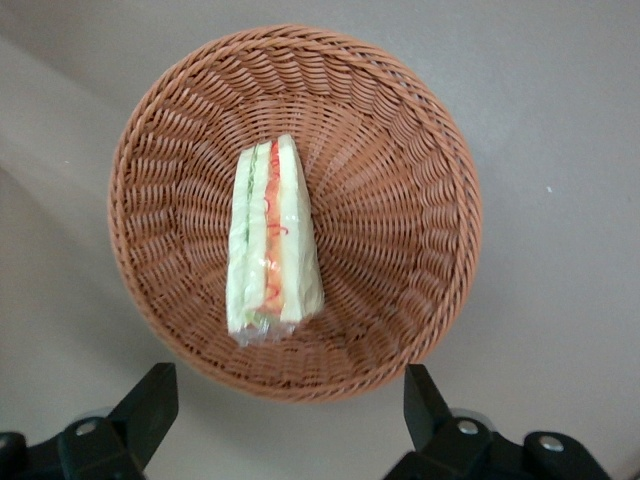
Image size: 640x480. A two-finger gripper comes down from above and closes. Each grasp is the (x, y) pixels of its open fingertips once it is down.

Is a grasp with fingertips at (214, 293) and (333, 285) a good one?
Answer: Yes

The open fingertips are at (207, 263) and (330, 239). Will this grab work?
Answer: Yes

